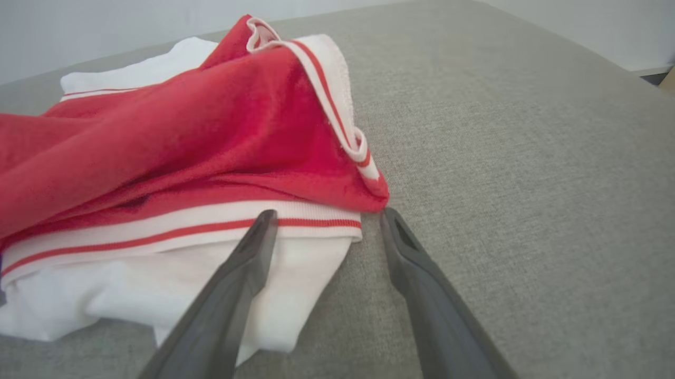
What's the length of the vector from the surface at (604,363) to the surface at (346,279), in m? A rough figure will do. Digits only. 0.10
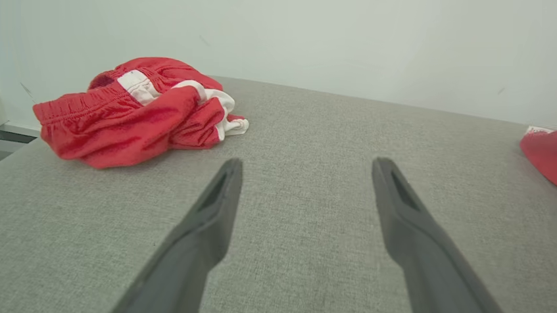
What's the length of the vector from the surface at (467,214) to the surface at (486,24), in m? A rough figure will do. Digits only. 0.42
